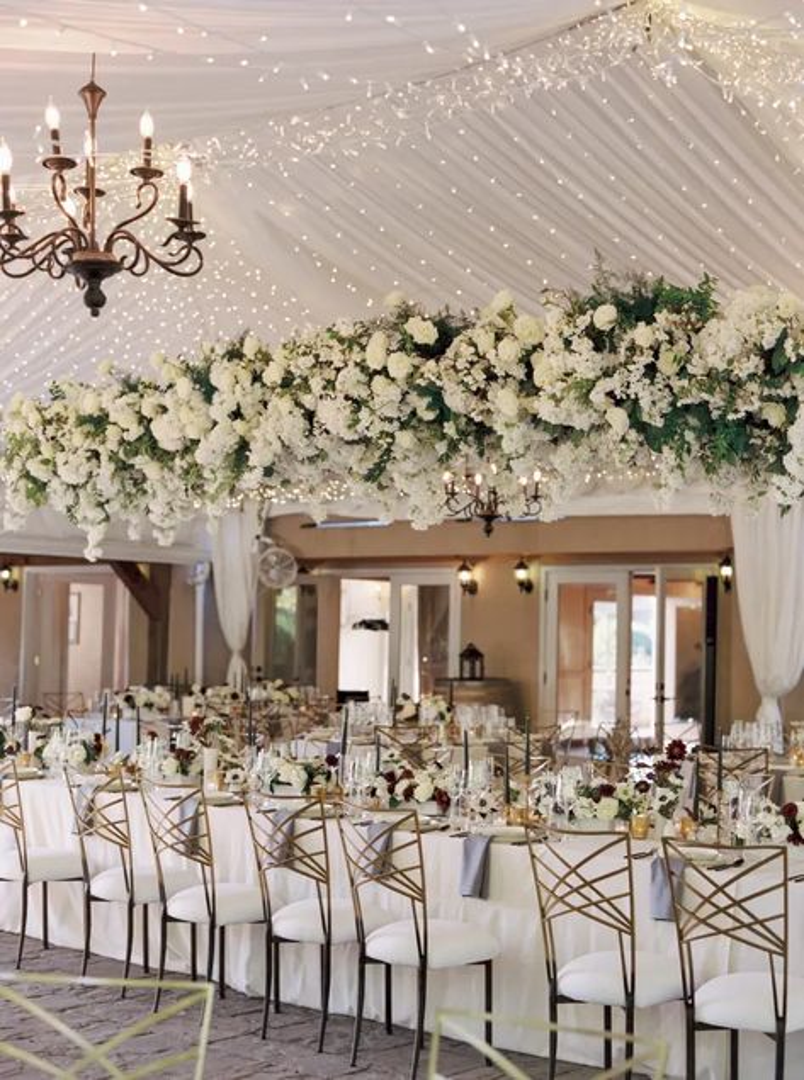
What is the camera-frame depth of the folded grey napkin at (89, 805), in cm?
842.2
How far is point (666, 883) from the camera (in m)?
6.375
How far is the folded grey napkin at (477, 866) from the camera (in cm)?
695.3
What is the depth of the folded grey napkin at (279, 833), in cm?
737.5
